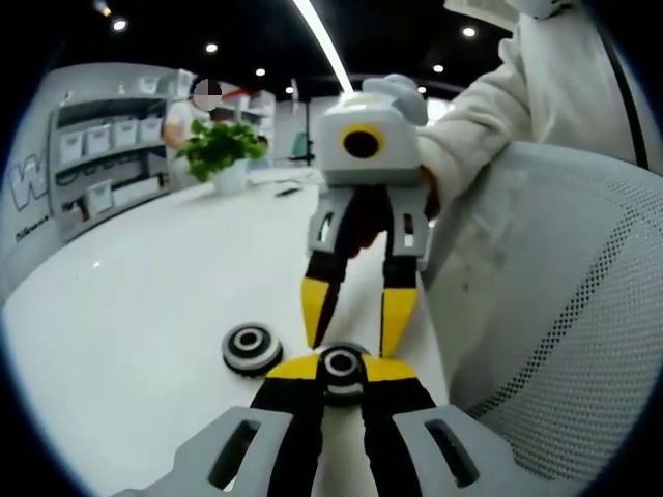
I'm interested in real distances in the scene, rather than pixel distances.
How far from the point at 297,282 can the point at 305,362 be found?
13.9 cm

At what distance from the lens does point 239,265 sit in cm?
26.1

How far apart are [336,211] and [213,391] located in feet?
0.52

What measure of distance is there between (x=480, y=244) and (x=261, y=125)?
4295mm

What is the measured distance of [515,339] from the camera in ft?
0.41

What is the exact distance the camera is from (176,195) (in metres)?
0.91

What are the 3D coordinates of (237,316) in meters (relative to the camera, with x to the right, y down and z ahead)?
(-0.089, 0.056, 0.179)

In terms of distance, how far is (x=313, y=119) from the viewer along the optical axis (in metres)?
4.35

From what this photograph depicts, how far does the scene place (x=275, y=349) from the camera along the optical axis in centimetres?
13.0

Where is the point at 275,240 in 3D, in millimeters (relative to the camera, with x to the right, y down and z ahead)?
(-96, -21, 334)

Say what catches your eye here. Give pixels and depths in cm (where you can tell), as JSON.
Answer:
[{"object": "grey mesh chair", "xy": [559, 312]}, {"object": "wheel", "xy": [342, 364], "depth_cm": 12.3}]

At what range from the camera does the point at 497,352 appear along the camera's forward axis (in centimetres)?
13.9

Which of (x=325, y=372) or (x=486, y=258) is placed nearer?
(x=325, y=372)

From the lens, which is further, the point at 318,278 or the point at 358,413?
the point at 318,278

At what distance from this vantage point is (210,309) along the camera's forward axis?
0.18 m

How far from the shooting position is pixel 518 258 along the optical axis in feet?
0.49

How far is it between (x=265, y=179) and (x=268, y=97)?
3.65m

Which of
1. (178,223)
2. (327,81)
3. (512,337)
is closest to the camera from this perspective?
(512,337)
